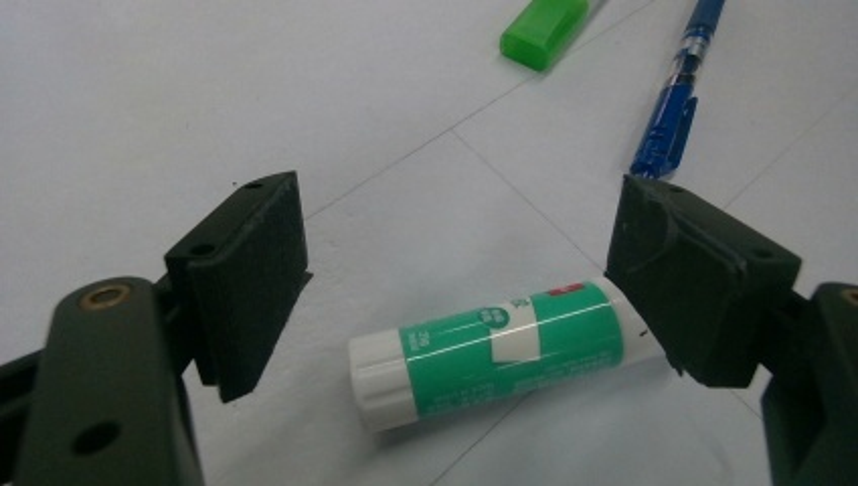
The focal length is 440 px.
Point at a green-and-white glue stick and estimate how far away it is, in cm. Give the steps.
Pixel: (442, 365)
Endpoints: (492, 306), (513, 392)
Span in pixels = √((513 − 492)² + (392 − 306)²) = 89 px
Physical span ≈ 2.3 cm
Distance from the camera = focal length × physical span ÷ span in pixels = 440 × 2.3 ÷ 89 = 11.4 cm
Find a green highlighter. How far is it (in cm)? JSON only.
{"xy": [549, 23], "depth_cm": 18.9}
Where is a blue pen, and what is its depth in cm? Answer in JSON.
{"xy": [660, 148], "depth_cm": 16.2}
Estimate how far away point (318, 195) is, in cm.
16.4
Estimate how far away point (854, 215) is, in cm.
15.9
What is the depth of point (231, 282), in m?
0.072
